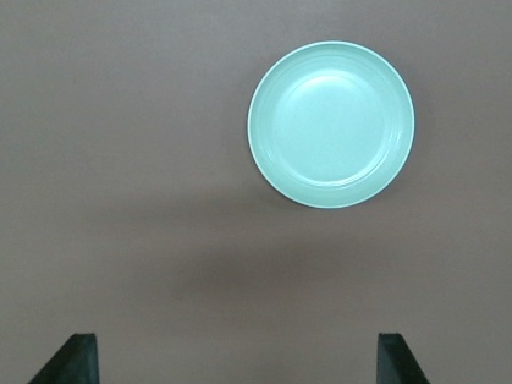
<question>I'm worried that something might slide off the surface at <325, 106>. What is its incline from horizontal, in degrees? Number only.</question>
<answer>1</answer>
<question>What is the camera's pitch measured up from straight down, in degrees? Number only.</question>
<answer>12</answer>
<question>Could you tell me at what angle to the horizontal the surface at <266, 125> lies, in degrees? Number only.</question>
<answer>24</answer>
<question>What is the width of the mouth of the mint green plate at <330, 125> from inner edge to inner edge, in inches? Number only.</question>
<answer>7.3</answer>
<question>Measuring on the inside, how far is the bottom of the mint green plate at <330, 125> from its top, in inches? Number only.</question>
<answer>0.7</answer>
